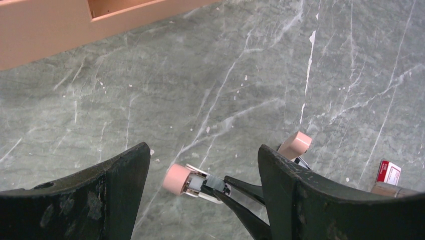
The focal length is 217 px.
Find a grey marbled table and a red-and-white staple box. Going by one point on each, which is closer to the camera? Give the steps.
Grey marbled table: at (200, 75), depth ~ 24.9 cm
Red-and-white staple box: at (388, 172), depth ~ 36.4 cm
Comparison: 24.9 < 36.4
Answer: grey marbled table
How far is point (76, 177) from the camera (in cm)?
8.5
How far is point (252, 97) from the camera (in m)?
0.276
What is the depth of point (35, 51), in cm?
17.6
